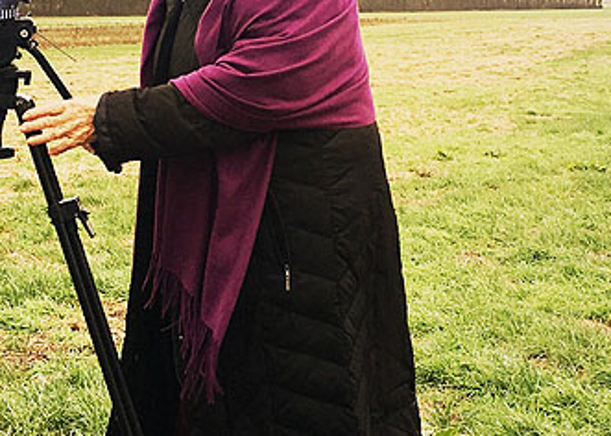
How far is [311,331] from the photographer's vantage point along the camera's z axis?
2.79 metres

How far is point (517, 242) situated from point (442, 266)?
58 centimetres

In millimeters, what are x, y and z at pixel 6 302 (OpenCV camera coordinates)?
(-1086, 308, 5697)

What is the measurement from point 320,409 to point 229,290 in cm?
27

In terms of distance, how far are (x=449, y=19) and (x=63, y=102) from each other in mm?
4288

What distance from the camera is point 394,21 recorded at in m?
6.56

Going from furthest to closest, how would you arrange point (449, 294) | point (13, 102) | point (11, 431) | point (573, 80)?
point (573, 80) > point (449, 294) > point (11, 431) > point (13, 102)

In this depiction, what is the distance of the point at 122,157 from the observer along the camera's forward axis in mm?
2701

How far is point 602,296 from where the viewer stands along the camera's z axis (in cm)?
658

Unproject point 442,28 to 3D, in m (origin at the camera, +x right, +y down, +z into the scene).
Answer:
(0.60, -0.83, 6.78)

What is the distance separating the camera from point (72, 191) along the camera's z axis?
6253 millimetres

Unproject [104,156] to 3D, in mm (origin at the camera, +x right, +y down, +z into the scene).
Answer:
(-345, -106, 2694)

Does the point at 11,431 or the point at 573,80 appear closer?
the point at 11,431

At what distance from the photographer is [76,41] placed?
519 cm

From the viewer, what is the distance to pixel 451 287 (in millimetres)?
6485

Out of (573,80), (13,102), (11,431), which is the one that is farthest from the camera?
(573,80)

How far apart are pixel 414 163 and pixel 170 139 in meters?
4.71

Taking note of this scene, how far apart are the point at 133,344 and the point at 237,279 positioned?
0.35 m

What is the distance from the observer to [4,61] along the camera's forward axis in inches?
105

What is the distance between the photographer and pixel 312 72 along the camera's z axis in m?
2.72

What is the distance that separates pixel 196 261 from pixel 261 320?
6.3 inches

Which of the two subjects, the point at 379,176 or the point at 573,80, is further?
the point at 573,80

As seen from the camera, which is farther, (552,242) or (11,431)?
(552,242)
